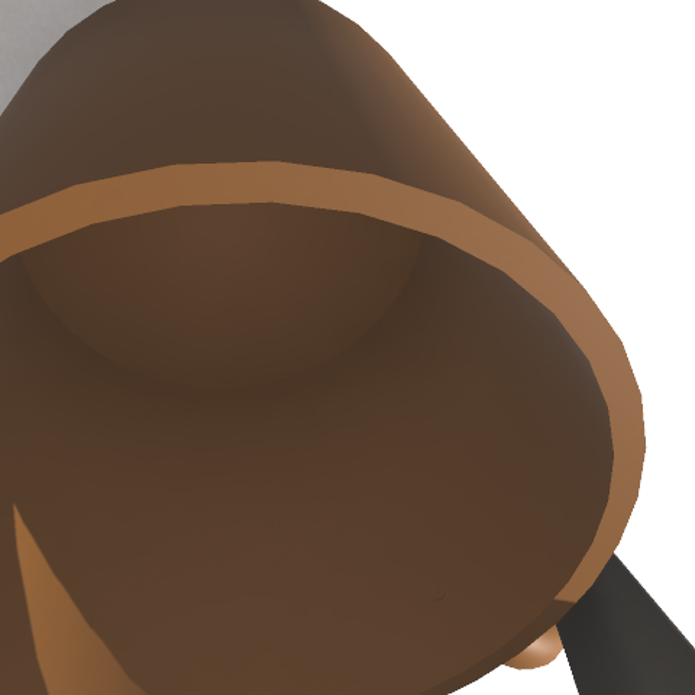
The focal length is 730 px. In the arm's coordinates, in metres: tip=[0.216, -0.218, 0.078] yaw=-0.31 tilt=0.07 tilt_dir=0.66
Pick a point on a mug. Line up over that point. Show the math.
Mug: pixel (223, 385)
Where the gripper would land: (203, 348)
Offset right in the picture ≈ 0.003 m
Offset up in the picture ≈ -0.010 m
Picture right, in the arm's axes = (cos(yaw), sin(yaw)) = (cos(-0.31), sin(-0.31)) = (0.952, -0.305)
Picture up, in the arm's axes = (-sin(yaw), cos(yaw)) = (0.305, 0.952)
Move = offset right × picture right + offset up × picture up = 0.003 × (0.952, -0.305) + (-0.010) × (0.305, 0.952) = (0.000, -0.010) m
Goal = tip + move = (0.216, -0.218) + (0.000, -0.010) = (0.216, -0.228) m
Distance to move = √(0.000² + (-0.010)²) = 0.010 m
Already lined up (within 0.02 m)? 0.010 < 0.02, so yes
